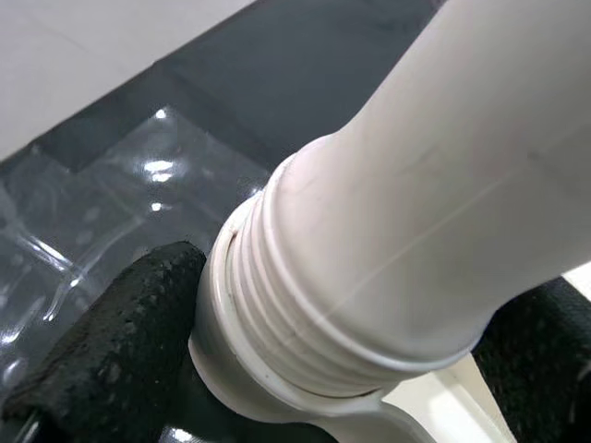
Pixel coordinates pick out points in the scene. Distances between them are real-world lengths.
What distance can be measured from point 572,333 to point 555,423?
0.60 inches

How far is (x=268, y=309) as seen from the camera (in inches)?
2.48

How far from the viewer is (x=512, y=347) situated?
0.069 meters

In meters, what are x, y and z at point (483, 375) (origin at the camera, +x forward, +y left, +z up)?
(0.079, -0.039, -0.033)

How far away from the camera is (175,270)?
7.7 cm

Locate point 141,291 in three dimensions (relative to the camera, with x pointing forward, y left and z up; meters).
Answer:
(0.068, 0.028, -0.013)

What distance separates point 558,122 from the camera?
0.042 m

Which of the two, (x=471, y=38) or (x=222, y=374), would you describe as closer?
(x=471, y=38)

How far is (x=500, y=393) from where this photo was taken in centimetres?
7.5

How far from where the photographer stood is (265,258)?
63 millimetres

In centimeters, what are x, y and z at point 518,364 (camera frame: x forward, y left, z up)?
(6.8, -4.0, -2.6)

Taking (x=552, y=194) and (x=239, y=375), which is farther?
(x=239, y=375)

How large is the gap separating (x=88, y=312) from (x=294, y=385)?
1.56 inches

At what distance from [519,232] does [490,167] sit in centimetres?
1.0

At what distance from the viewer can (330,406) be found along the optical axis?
7.6 centimetres

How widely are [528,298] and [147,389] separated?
0.227ft

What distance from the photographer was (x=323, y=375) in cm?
6.6

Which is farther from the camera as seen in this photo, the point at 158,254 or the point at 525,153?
the point at 158,254

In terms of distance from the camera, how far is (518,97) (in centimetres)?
4.3

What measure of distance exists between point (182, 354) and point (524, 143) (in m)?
0.072

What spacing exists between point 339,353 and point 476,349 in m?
0.037
